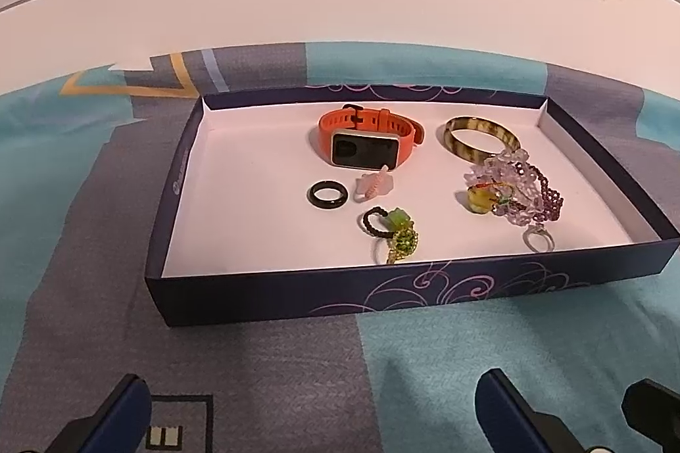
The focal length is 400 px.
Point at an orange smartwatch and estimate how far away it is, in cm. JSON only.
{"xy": [359, 137], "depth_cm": 23.7}
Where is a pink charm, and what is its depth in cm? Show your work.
Pixel: (373, 185)
Opposite edges: (354, 194), (391, 177)
Size in pixels = √((391 - 354)² + (194 - 177)²) = 41 px
True size ≈ 2.4 cm
Distance = focal length · true size / size in pixels = 400 · 2.4 / 41 = 23.4 cm
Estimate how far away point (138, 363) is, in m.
0.158
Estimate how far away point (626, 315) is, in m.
0.170
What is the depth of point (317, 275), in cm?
15.6
